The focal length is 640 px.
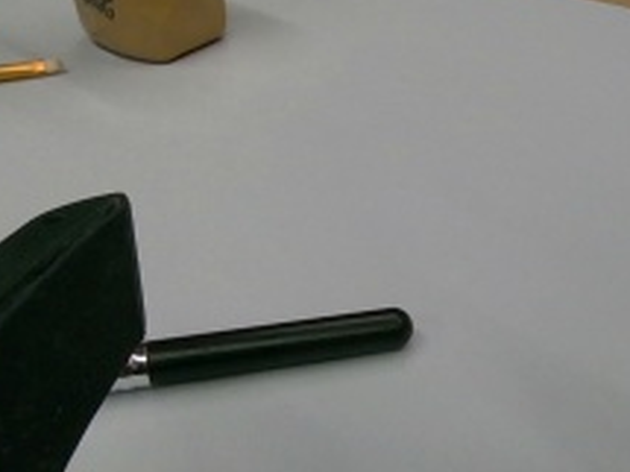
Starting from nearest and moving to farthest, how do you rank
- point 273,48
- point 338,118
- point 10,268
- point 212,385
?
point 10,268 → point 212,385 → point 338,118 → point 273,48

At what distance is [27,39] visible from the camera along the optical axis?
378mm

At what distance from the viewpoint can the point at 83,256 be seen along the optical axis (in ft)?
0.250

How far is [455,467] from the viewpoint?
0.160 meters

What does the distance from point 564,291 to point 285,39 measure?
23.1cm

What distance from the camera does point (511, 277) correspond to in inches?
8.21

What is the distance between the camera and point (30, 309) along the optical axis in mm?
67

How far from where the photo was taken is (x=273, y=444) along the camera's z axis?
0.557 ft

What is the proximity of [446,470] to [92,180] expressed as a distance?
0.182m

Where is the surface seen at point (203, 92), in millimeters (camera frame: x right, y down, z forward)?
(-54, -71, 319)

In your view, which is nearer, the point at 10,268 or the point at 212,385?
the point at 10,268

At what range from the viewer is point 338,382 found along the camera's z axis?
0.598 ft

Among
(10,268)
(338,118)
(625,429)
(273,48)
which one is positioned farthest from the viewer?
(273,48)

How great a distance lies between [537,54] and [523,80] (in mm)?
33

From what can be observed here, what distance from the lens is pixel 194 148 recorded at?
281 mm

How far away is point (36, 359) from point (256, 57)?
300mm

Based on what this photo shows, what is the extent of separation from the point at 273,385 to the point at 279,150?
0.395ft

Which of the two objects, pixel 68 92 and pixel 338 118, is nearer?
pixel 338 118

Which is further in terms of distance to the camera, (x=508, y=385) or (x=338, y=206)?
(x=338, y=206)

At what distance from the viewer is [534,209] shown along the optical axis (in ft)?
0.769

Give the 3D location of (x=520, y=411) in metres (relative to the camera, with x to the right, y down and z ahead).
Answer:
(0.056, 0.047, 0.170)

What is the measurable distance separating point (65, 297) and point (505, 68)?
0.298 m

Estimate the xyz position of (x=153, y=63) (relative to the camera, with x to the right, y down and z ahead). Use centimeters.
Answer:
(-8.5, -9.3, 34.8)
